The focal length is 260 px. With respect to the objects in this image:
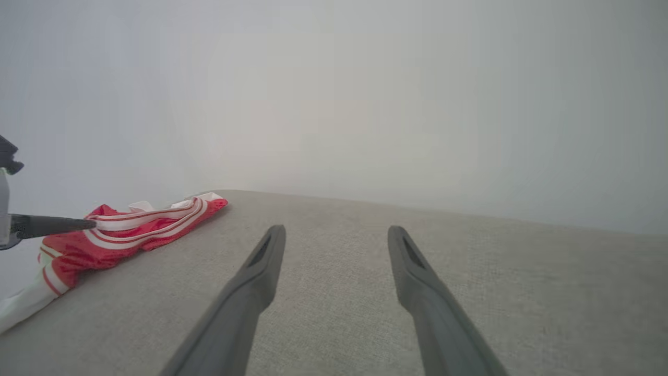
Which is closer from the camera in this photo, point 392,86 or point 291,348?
point 291,348

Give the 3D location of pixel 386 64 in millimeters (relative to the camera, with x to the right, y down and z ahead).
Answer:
(87, -196, 406)

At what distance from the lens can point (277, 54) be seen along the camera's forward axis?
1.530ft

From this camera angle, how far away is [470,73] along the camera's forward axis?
0.368m

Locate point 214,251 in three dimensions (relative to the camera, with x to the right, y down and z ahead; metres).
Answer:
(-0.151, 0.082, 0.332)

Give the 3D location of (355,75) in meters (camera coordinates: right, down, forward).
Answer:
(0.040, -0.189, 0.430)

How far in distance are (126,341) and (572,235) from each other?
467 millimetres

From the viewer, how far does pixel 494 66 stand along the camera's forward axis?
13.95 inches

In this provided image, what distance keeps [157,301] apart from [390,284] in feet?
0.803

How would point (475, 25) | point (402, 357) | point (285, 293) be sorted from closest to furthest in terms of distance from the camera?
point (402, 357)
point (285, 293)
point (475, 25)

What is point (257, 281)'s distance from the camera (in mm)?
84

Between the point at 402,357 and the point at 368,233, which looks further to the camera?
the point at 368,233

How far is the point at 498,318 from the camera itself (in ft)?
0.642

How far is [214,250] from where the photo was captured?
33.4cm

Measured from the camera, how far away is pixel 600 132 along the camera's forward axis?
336mm

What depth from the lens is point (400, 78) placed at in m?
0.406

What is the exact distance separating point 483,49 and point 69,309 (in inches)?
24.72

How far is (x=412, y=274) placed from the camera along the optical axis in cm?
8.0

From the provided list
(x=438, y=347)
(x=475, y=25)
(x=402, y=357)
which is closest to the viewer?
(x=438, y=347)

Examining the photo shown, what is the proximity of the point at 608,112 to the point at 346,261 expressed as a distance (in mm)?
401

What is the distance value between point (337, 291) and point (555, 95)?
0.388 metres

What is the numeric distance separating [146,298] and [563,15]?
1.977ft

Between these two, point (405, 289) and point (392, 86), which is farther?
point (392, 86)
